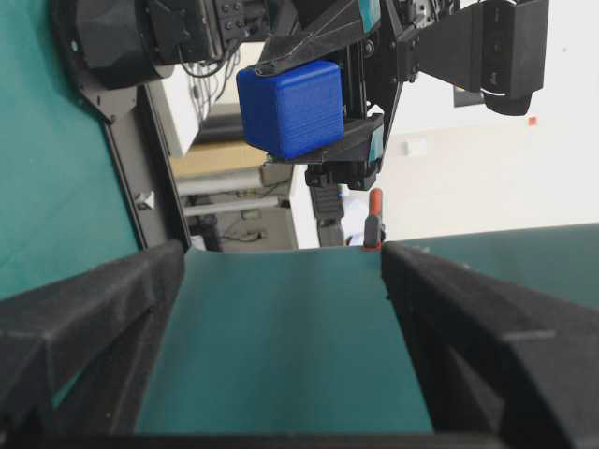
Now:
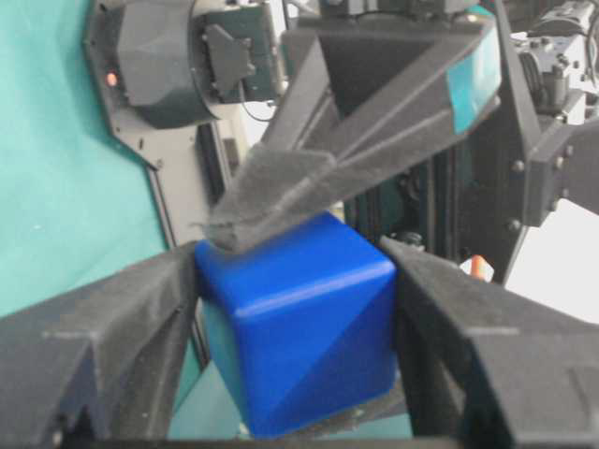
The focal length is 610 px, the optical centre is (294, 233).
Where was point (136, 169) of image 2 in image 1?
[94, 123]
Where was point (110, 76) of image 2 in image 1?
[73, 43]
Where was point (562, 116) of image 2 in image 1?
[414, 25]
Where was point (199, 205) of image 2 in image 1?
[142, 159]
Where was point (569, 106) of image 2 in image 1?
[417, 21]
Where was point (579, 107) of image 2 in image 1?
[423, 22]
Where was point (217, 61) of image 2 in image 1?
[159, 29]
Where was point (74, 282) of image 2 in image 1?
[57, 211]
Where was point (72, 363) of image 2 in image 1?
on the gripper
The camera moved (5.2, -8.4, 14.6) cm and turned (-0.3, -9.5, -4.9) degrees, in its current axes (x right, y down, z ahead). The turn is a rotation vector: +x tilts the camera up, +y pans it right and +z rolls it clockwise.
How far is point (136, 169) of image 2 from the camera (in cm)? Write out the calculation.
Match in image 1: (94, 123)
Lens distortion: small
Without the rotation = (94, 123) rotated by (0.3, 9.5, 4.9) degrees = (211, 112)
Parallax in x = 211 - 136 = 75 px
Pixels from centre = 211 - 294 = -83 px
Depth = (focal length * move right - pixels from centre * move ahead) / parallax = (610 * 5.2 - (-83) * 14.6) / 75 = (3172 - (-1211.8)) / 75 = 4383.8 / 75 = 58.5 cm
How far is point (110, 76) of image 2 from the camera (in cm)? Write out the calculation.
Match in image 1: (73, 43)
Lens distortion: small
Without the rotation = (73, 43) rotated by (0.3, 9.5, 4.9) degrees = (198, 34)
Parallax in x = 198 - 110 = 88 px
Pixels from centre = 198 - 294 = -96 px
Depth = (focal length * move right - pixels from centre * move ahead) / parallax = (610 * 5.2 - (-96) * 14.6) / 88 = (3172 - (-1401.6)) / 88 = 4573.6 / 88 = 52.0 cm
